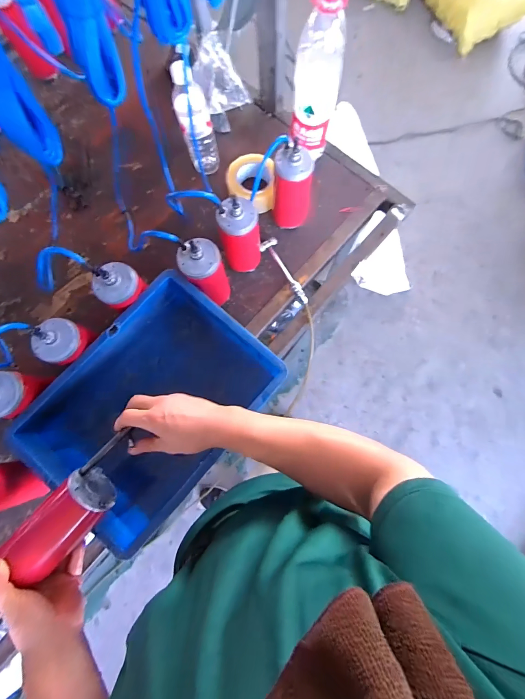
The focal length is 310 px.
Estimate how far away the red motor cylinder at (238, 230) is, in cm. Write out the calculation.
Endpoints: (235, 196), (244, 273)
Physical span ≈ 15.7 cm
Span in pixels = √((244 − 235)² + (273 − 196)²) = 78 px
Depth = focal length × physical span ÷ span in pixels = 310 × 15.7 ÷ 78 = 62.4 cm
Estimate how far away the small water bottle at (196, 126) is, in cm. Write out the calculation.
Endpoints: (176, 59), (211, 174)
Physical span ≈ 26.0 cm
Span in pixels = √((211 − 176)² + (174 − 59)²) = 120 px
Depth = focal length × physical span ÷ span in pixels = 310 × 26.0 ÷ 120 = 67.2 cm
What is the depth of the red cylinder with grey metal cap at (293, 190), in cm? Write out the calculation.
Endpoints: (294, 142), (291, 229)
Physical span ≈ 18.5 cm
Span in pixels = √((294 − 291)² + (229 − 142)²) = 87 px
Depth = focal length × physical span ÷ span in pixels = 310 × 18.5 ÷ 87 = 65.9 cm
